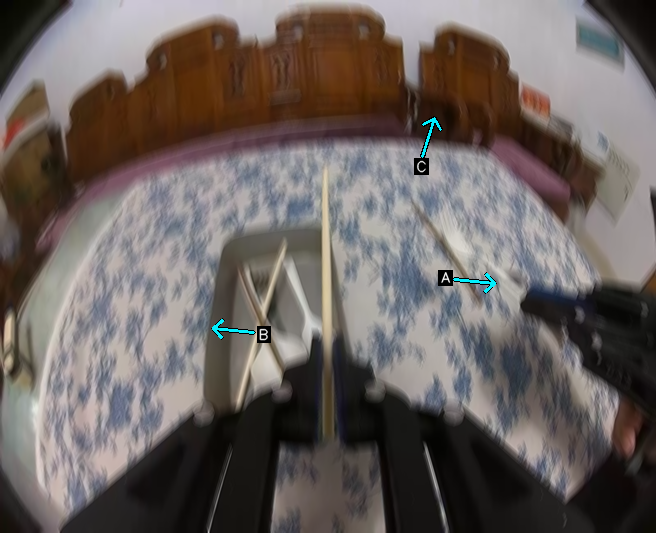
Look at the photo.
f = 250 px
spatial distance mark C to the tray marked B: 99 cm
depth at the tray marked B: 21 cm
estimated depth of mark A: 29 cm
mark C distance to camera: 75 cm
